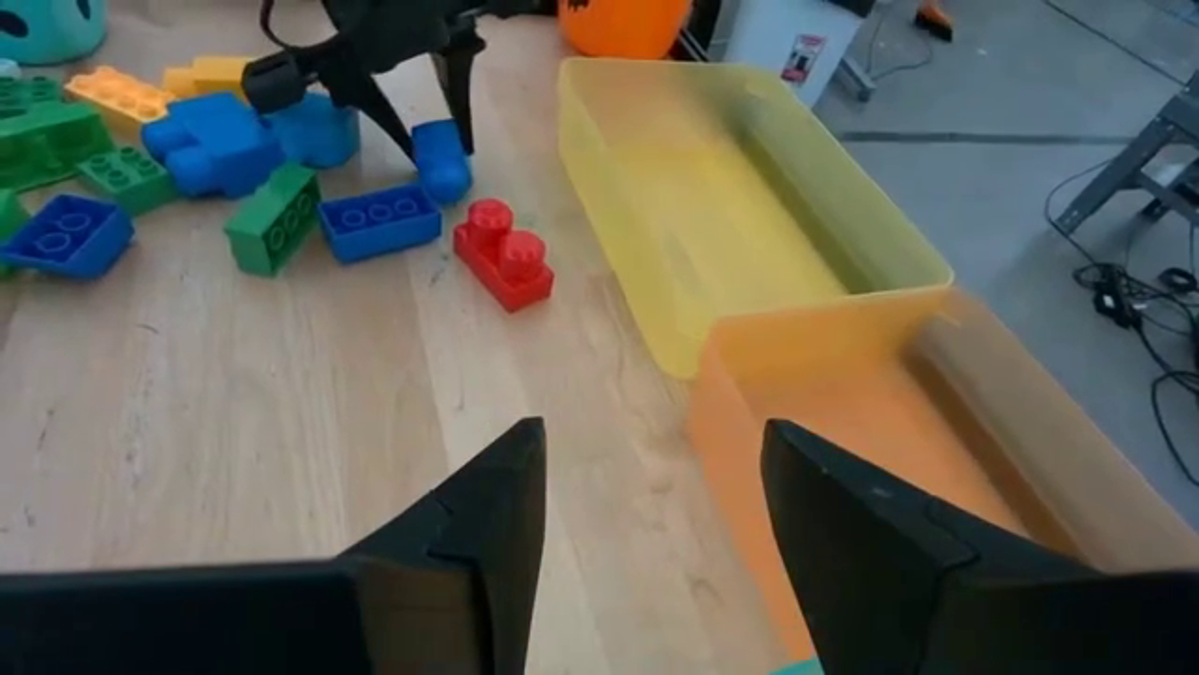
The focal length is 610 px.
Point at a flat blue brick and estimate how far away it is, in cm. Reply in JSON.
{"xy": [377, 224], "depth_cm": 35.1}
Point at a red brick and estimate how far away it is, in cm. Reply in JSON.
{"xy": [503, 254], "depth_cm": 34.2}
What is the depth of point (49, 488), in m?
0.245
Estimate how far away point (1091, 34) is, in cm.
379.6
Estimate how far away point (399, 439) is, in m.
0.291
